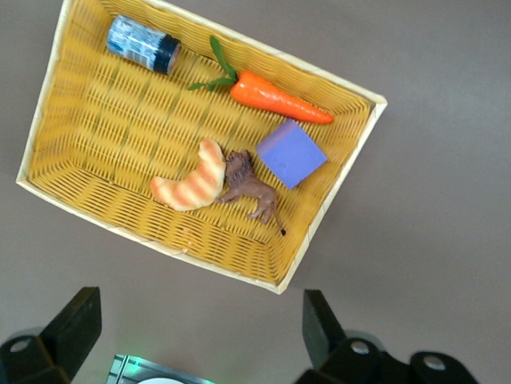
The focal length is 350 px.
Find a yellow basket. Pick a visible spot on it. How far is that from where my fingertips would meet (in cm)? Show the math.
Where the fingertips would meet: pixel (205, 297), depth ≈ 16.4 cm
Yellow basket: pixel (48, 126), depth ≈ 44.5 cm
Ahead = object depth - fingertip depth = 44.5 - 16.4 = 28.1 cm
Right of the fingertips ≈ -22.3 cm
Down from the fingertips ≈ -11.9 cm
Distance = sqrt(ahead^2 + right^2 + down^2) = sqrt(28.1^2 + (-22.3)^2 + (-11.9)^2) = 37.8 cm
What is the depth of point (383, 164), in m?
0.492
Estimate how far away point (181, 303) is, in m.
0.563
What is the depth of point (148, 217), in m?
0.486
